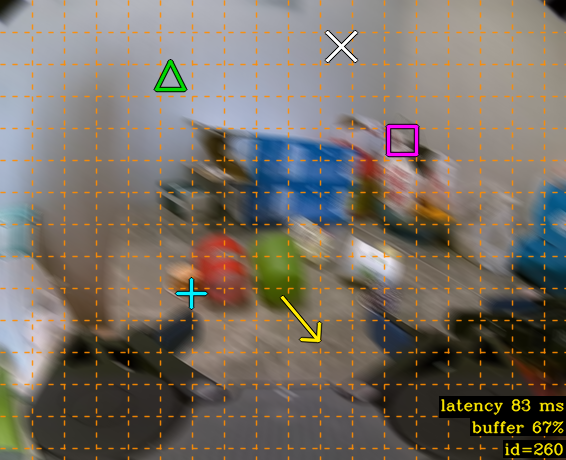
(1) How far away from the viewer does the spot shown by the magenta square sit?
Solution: It's about 0.924 m away.
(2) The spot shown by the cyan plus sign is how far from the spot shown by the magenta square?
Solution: 0.981 m
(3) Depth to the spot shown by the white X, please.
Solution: Roughly 0.748 m.
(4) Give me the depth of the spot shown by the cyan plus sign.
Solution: Somewhere near 0.337 m.
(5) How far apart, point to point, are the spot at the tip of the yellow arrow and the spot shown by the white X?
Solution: Roughly 0.987 m in a straight line.
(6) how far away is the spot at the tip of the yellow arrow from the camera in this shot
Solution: The camera is 0.294 m from the spot at the tip of the yellow arrow.
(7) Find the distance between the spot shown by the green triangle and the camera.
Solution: Looks like 0.548 m.
